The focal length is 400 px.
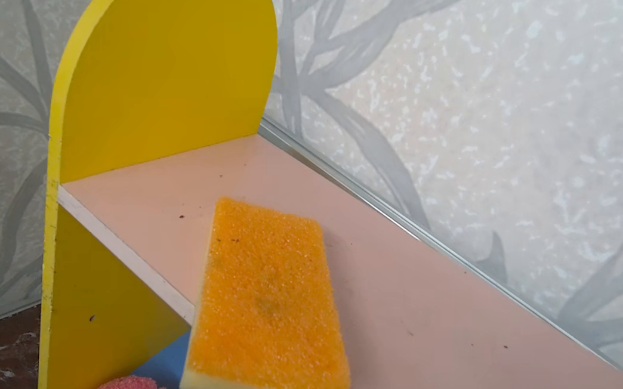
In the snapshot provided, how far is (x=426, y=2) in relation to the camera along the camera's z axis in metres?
0.378

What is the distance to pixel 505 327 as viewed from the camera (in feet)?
0.942

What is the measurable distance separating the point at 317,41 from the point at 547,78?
0.221 meters

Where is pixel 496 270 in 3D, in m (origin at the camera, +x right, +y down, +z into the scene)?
(0.172, 0.068, 0.388)

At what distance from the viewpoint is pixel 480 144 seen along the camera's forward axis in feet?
1.234

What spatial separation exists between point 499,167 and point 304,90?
0.711 ft

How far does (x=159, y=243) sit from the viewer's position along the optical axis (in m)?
0.223

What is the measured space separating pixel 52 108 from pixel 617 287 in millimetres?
426

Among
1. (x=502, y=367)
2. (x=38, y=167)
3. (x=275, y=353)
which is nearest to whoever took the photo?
(x=275, y=353)

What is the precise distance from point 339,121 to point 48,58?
38.0 centimetres

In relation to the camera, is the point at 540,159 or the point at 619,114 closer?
the point at 619,114

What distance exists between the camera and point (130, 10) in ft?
0.708

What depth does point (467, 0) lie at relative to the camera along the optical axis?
0.361 meters

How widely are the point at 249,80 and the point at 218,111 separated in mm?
38

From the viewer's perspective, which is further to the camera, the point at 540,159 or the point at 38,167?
the point at 38,167

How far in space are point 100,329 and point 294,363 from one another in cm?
24.7

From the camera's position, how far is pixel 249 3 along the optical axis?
295 mm

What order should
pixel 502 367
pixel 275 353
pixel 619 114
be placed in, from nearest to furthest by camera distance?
1. pixel 275 353
2. pixel 502 367
3. pixel 619 114

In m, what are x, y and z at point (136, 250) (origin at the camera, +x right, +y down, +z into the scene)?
(-0.095, 0.029, 0.212)

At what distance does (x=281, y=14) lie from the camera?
1.507 ft

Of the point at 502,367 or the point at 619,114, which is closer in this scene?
the point at 502,367

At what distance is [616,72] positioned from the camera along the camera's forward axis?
0.317 meters

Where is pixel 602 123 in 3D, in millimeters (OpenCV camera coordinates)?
(222, -51, 327)
